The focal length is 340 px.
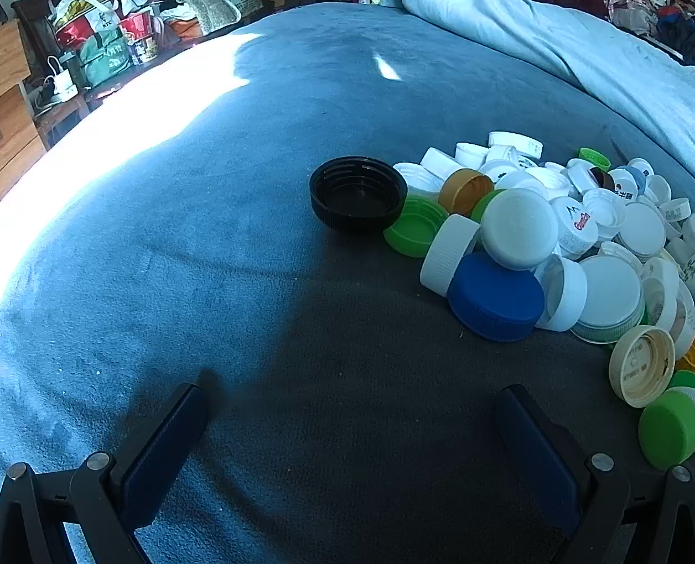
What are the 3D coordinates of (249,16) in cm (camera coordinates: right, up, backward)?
(-48.8, 133.3, -126.8)

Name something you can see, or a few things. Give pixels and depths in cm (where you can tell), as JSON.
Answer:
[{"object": "large black cap", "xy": [358, 194], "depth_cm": 14.1}, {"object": "blue cap", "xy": [496, 297], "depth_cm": 11.6}, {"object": "rolled pale blue duvet", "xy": [596, 45]}, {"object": "blue bed cover", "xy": [181, 250], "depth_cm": 14.9}]

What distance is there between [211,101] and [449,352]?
0.994 ft

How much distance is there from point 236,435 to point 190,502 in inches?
1.08

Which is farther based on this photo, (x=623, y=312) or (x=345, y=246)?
(x=345, y=246)

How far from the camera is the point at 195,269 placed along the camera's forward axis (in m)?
0.14

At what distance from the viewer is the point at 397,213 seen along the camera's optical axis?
13.5cm

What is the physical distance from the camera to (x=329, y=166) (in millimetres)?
144

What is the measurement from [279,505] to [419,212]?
0.421ft

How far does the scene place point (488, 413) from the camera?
0.329 ft

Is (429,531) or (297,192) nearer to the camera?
(429,531)

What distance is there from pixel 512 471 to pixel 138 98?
470mm

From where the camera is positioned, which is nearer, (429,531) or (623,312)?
(429,531)

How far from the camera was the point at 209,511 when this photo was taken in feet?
0.26

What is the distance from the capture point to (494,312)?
0.371 ft

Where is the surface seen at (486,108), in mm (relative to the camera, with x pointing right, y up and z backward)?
(135, 171, -282)

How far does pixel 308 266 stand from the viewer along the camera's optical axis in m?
0.14

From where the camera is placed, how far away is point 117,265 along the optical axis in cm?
14.3
